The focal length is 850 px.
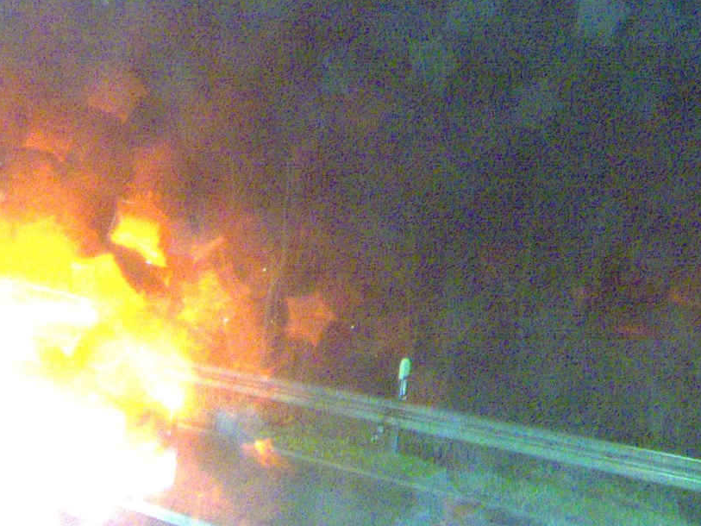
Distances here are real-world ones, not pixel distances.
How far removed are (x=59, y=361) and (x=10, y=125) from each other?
117 feet

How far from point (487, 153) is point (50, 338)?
9.44 metres

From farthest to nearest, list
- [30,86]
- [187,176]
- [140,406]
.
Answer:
[30,86] > [187,176] > [140,406]

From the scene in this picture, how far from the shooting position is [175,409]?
541 centimetres

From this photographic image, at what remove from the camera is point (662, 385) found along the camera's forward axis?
11498 millimetres

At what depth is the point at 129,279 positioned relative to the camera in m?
18.9

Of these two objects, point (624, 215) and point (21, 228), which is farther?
point (21, 228)

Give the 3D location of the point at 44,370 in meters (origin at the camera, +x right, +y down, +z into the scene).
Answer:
(-1.63, 0.57, 4.75)

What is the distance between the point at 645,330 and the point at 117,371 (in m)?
11.3

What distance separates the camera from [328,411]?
10.5 meters

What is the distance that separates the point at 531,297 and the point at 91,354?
11.8 meters

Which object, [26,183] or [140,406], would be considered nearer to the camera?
[140,406]

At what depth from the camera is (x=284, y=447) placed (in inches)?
406

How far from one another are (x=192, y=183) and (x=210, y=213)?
2.99 feet

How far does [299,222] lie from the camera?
60.8 feet

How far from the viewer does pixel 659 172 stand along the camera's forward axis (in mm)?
13925

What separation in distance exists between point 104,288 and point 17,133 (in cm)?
2007

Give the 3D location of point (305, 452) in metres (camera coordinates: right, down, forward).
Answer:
(-0.52, 2.17, 10.12)

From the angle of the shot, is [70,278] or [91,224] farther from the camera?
[91,224]

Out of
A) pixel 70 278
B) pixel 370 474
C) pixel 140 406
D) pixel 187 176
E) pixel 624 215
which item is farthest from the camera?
pixel 70 278

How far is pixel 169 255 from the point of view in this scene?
21.6 meters

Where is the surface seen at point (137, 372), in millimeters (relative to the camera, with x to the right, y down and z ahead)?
(-1237, 624, 5131)

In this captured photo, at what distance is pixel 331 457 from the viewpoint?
9.88 meters
